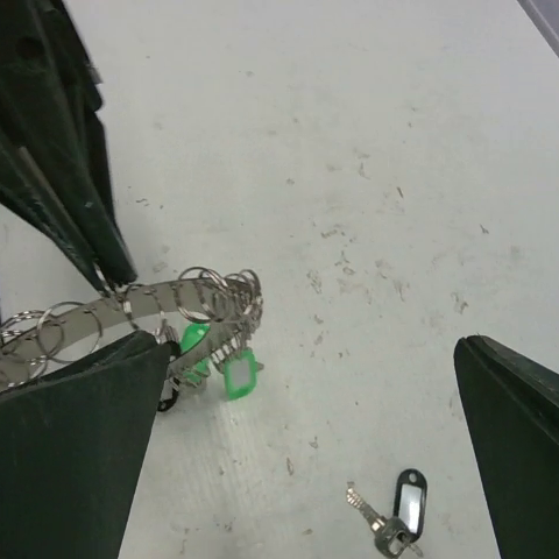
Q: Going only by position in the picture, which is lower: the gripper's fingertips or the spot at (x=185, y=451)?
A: In the picture, the spot at (x=185, y=451) appears lower than the gripper's fingertips.
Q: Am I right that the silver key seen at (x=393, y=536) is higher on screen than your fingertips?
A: No.
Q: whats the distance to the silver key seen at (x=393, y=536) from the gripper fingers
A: 25.0 centimetres from the fingertips.
